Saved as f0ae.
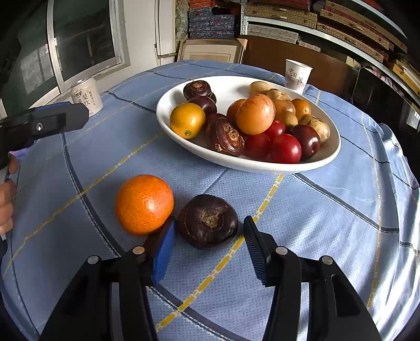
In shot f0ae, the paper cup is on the right.
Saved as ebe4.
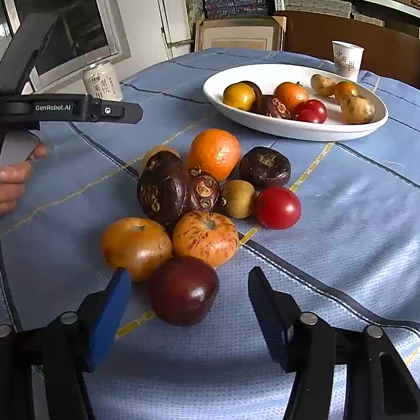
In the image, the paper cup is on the right.
